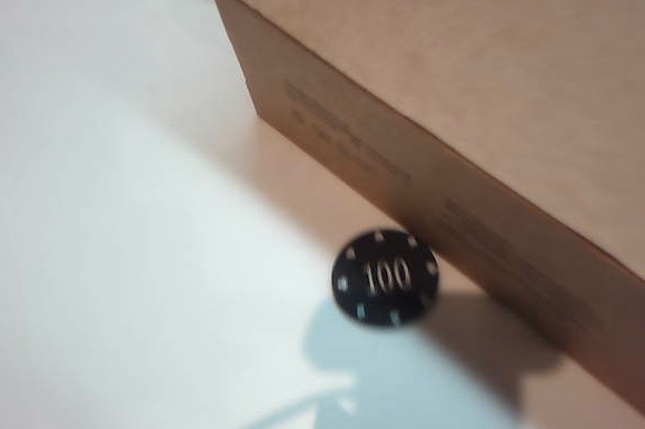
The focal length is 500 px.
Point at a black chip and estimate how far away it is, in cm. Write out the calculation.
Location: (384, 273)
Endpoints: (331, 277), (437, 277)
Size in pixels = 437 - 331 = 106 px
Real size ~ 3.8 cm
Depth = focal length * real size / size in pixels = 500 * 3.8 / 106 = 17.9 cm
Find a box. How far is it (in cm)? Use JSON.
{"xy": [483, 115], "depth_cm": 12.4}
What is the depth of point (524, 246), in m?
0.133
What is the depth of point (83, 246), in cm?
21.4
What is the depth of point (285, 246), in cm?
19.7
